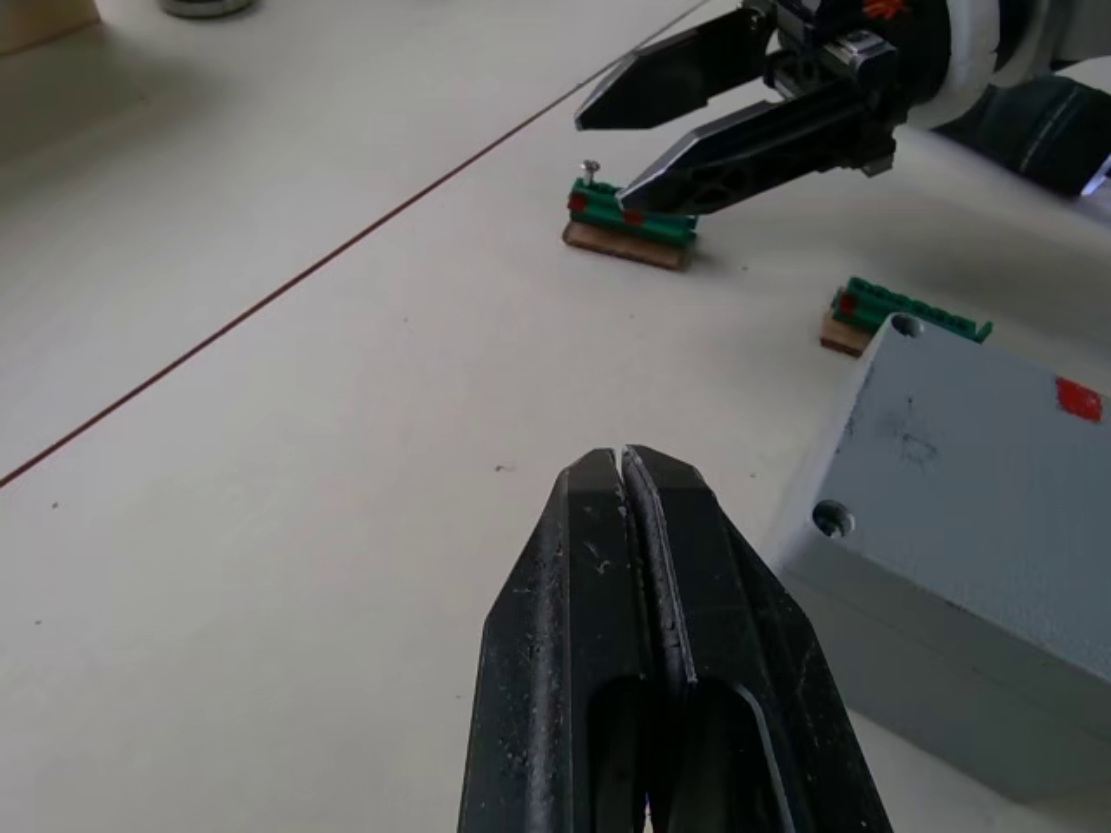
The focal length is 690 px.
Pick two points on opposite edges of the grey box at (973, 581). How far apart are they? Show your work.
True size ≈ 9.1 cm
Endpoints: (902, 735), (1067, 383)
Apparent size = √((1067 − 902)² + (735 − 383)²) = 389 px
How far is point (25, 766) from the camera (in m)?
0.140
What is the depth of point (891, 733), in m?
0.158
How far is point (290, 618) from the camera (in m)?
0.163
